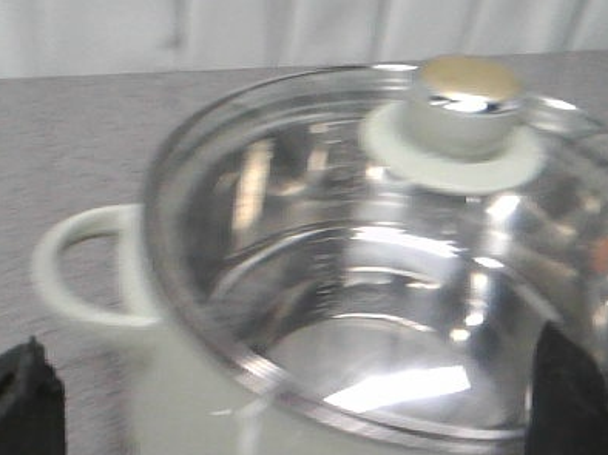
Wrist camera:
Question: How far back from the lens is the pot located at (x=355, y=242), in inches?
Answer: Depth: 16.2 inches.

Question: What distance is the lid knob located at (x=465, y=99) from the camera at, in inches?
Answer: Looks like 10.5 inches.

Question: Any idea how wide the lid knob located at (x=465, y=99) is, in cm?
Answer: Roughly 4.0 centimeters.

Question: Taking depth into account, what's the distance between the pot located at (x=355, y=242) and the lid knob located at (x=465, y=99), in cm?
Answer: Roughly 15.8 centimeters in a straight line.

